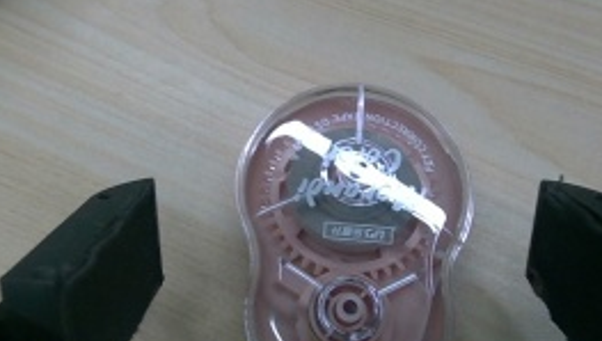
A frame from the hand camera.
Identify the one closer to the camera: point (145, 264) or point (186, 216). point (145, 264)
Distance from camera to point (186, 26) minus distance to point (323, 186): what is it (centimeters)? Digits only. 4.2
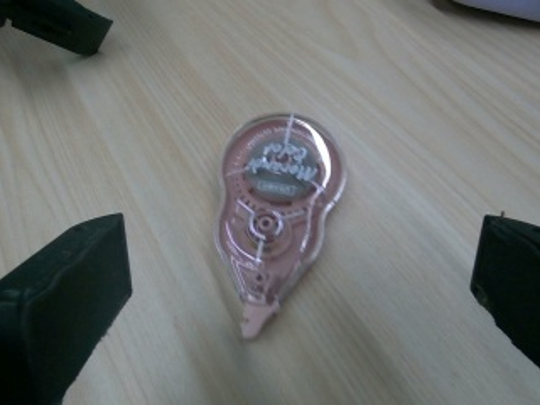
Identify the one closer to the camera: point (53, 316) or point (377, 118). point (53, 316)
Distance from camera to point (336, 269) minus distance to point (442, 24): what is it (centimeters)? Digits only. -6.3
